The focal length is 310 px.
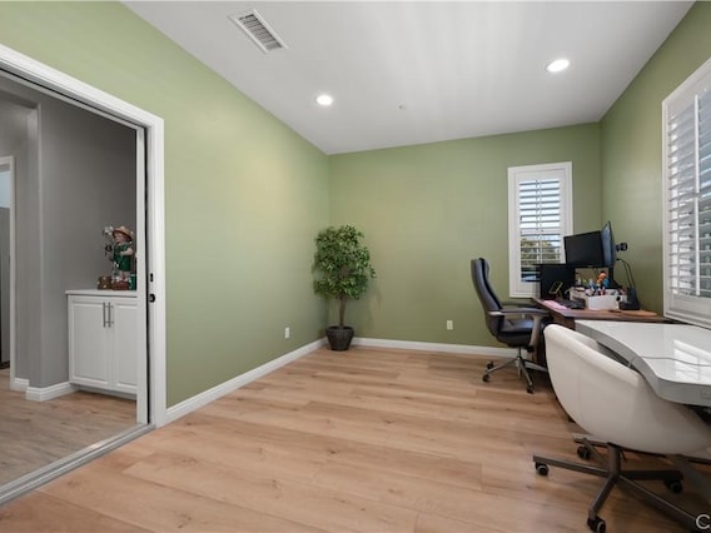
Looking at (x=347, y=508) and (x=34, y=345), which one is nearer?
(x=347, y=508)

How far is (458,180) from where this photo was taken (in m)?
4.08

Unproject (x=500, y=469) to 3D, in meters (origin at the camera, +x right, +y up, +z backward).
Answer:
(0.80, -1.12, -1.71)

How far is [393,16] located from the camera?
6.82 feet

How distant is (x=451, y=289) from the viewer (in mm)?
4095

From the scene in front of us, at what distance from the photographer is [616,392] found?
4.01ft

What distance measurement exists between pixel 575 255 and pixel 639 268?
509mm

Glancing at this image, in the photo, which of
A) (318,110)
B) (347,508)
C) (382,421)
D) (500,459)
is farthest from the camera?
(318,110)

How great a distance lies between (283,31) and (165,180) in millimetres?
1351

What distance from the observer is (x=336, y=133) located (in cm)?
395

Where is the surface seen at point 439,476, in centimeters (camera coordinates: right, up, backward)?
(46, -113, -168)

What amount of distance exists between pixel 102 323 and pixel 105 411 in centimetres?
71

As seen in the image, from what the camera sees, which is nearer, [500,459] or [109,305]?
[500,459]

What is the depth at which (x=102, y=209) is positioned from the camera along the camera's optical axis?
10.6 ft

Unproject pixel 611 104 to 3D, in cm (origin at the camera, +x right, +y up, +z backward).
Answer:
(264, 167, -313)

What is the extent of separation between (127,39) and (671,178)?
3.78 m

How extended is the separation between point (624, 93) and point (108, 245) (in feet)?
16.9

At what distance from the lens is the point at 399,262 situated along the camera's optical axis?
435cm

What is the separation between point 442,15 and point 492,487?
2.83 meters

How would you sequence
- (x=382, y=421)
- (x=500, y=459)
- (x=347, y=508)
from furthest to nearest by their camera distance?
(x=382, y=421) > (x=500, y=459) > (x=347, y=508)

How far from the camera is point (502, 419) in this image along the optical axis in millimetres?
2269

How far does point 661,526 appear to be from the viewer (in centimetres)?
129

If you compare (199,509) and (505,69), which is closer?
(199,509)
